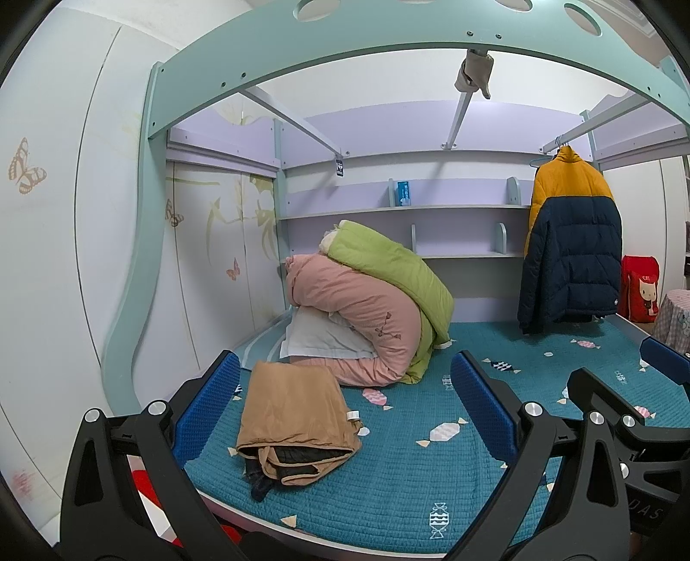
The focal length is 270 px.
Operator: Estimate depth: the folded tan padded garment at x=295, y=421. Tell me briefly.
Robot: The camera is 20.2 in from the folded tan padded garment at x=295, y=421.
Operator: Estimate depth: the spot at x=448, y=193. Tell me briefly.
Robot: The camera is 49.1 in from the spot at x=448, y=193.
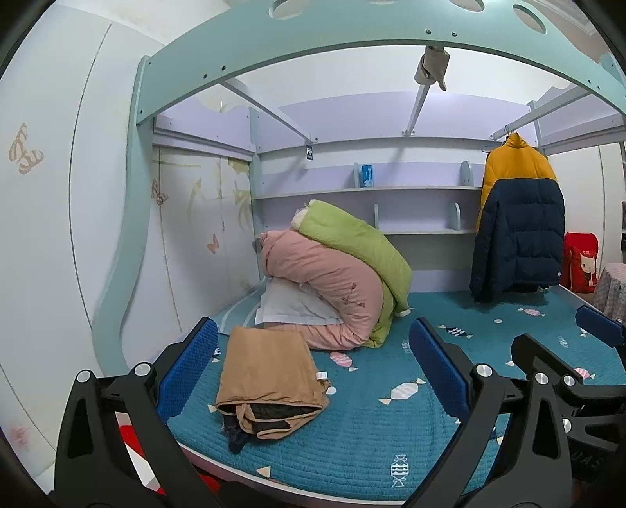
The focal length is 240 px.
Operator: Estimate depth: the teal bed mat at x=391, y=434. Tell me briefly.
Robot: The camera is 18.4 in from the teal bed mat at x=391, y=434.
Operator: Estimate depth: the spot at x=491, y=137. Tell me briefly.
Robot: The camera is 39.9 in from the spot at x=491, y=137.
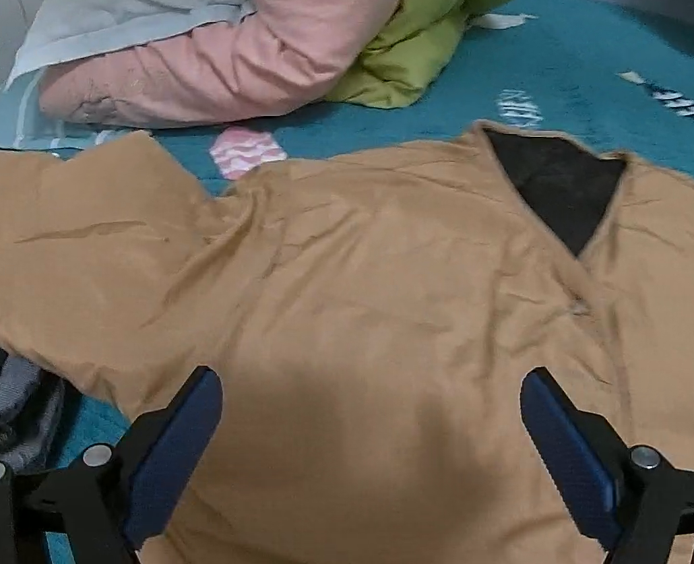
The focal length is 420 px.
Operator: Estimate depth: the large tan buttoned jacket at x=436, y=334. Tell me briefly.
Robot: The camera is 8.7 in from the large tan buttoned jacket at x=436, y=334.
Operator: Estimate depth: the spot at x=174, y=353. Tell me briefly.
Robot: The camera is 7.6 in from the spot at x=174, y=353.
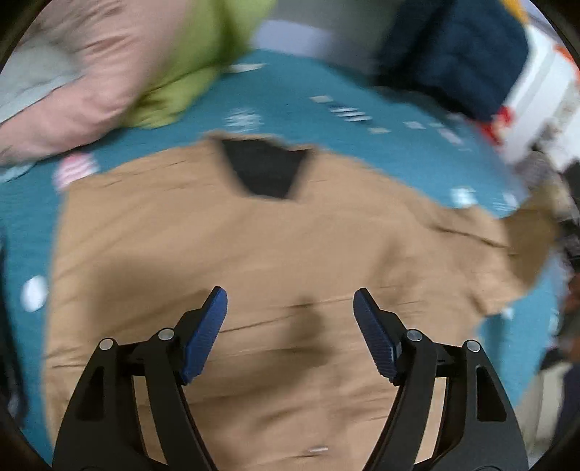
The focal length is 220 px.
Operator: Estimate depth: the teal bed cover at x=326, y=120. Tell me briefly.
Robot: The camera is 14.6 in from the teal bed cover at x=326, y=120.
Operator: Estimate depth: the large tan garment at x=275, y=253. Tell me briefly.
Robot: The camera is 7.5 in from the large tan garment at x=275, y=253.
